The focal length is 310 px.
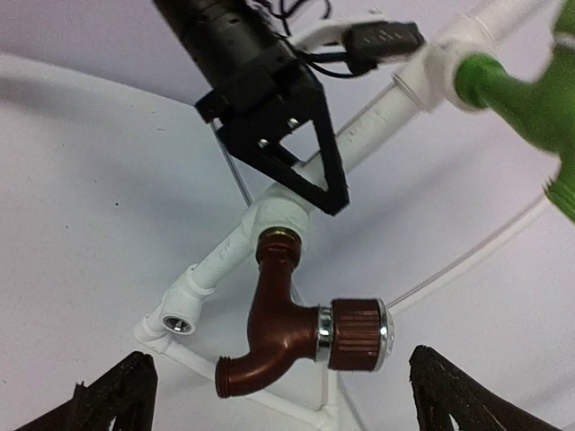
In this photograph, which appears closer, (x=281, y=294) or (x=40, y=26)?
(x=281, y=294)

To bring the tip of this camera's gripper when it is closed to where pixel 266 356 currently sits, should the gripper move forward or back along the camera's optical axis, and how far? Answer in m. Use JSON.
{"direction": "forward", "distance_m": 0.046}

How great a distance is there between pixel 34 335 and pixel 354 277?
1.881 feet

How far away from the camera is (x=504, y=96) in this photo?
9.8 cm

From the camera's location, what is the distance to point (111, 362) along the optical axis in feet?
1.05

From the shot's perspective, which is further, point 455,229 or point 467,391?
point 455,229

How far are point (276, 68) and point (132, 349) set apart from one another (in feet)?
1.23

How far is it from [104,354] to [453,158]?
0.65m

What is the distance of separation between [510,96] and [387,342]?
0.13 metres

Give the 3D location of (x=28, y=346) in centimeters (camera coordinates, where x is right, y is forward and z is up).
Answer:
(-29.2, 25.3, -15.1)

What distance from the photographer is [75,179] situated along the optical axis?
0.44 meters

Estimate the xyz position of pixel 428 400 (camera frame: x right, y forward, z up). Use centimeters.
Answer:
(4.9, 8.2, -6.1)

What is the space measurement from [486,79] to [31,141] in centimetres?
60.3

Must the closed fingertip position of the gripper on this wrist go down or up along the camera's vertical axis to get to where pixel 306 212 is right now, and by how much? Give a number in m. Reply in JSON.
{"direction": "up", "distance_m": 0.054}

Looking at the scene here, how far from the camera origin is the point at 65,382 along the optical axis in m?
0.26

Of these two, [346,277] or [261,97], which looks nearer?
[261,97]

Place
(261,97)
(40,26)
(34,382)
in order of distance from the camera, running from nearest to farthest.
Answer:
(261,97) → (34,382) → (40,26)

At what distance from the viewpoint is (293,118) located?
17.2 centimetres

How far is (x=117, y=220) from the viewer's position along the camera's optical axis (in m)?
0.46

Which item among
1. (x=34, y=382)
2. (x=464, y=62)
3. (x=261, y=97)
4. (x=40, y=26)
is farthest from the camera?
(x=40, y=26)

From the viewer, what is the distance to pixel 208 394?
384 millimetres

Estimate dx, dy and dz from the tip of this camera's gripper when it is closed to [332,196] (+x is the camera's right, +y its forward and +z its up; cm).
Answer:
(3.2, 10.6, 6.4)

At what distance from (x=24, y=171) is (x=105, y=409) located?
0.49 metres

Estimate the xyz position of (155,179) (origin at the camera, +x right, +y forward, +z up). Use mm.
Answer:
(-249, 580, 74)

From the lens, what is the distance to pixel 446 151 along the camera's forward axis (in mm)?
523

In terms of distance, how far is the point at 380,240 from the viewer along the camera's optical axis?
0.60m

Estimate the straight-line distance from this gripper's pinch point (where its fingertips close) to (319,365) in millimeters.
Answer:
538
